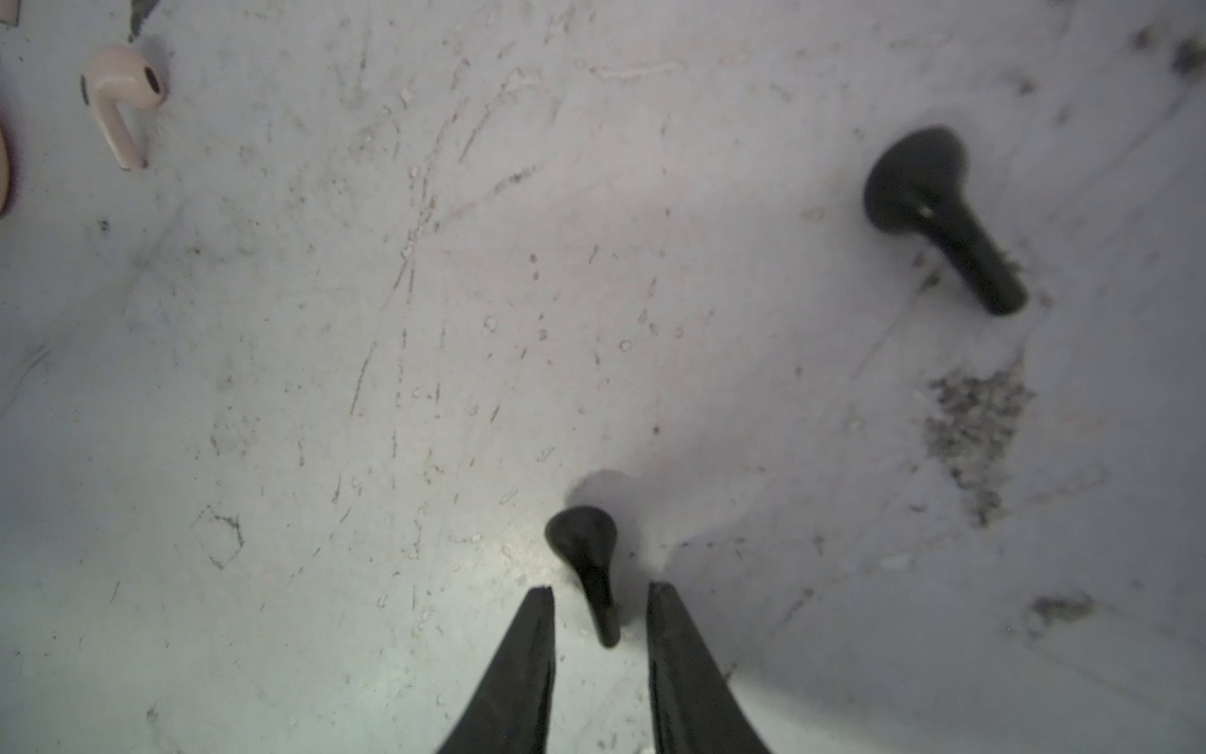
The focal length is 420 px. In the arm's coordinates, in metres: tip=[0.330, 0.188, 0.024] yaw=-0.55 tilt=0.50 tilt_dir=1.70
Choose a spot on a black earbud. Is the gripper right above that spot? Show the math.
Black earbud: pixel (585, 536)
Going straight down, the gripper lands at: (601, 602)
Offset right in the picture ≈ -0.004 m
Offset up in the picture ≈ 0.015 m
Picture right, in the arm's axes = (cos(yaw), sin(yaw)) = (cos(-0.55), sin(-0.55)) = (0.853, -0.523)
Picture up, in the arm's axes = (-sin(yaw), cos(yaw)) = (0.523, 0.853)
Move = offset right · picture right + offset up · picture up = -0.004 · (0.853, -0.523) + 0.015 · (0.523, 0.853) = (0.004, 0.015) m
New position = tip + move = (0.330, 0.188) + (0.004, 0.015) = (0.334, 0.203) m
Distance to move = √(0.004² + 0.015²) = 0.016 m
Lined up (within 0.02 m)? 0.016 < 0.02, so yes
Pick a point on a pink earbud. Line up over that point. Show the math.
Pink earbud: pixel (122, 85)
Going straight down, the gripper lands at: (601, 602)
Offset right in the picture ≈ -0.148 m
Offset up in the picture ≈ 0.125 m
Picture right, in the arm's axes = (cos(yaw), sin(yaw)) = (cos(-0.55), sin(-0.55)) = (0.853, -0.523)
Picture up, in the arm's axes = (-sin(yaw), cos(yaw)) = (0.523, 0.853)
Move = offset right · picture right + offset up · picture up = -0.148 · (0.853, -0.523) + 0.125 · (0.523, 0.853) = (-0.061, 0.184) m
New position = tip + move = (0.330, 0.188) + (-0.061, 0.184) = (0.269, 0.372) m
Distance to move = √((-0.061)² + 0.184²) = 0.194 m
Lined up already (within 0.02 m)? 0.194 ≥ 0.02, so no
